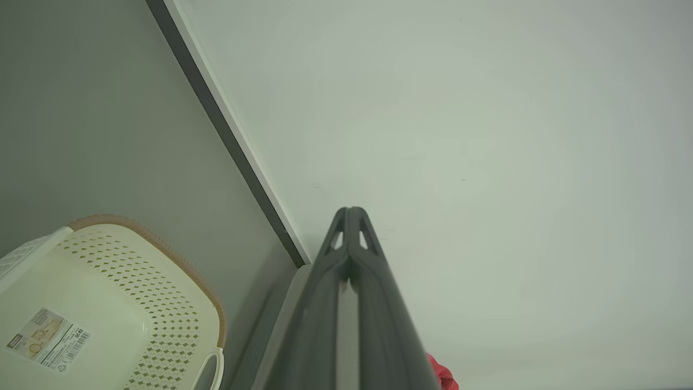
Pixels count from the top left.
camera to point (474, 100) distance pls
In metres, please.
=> 0.56 metres
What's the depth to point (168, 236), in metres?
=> 0.52 metres
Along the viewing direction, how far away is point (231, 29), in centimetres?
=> 52 centimetres
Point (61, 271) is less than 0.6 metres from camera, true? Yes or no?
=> yes
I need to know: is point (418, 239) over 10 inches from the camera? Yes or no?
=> yes
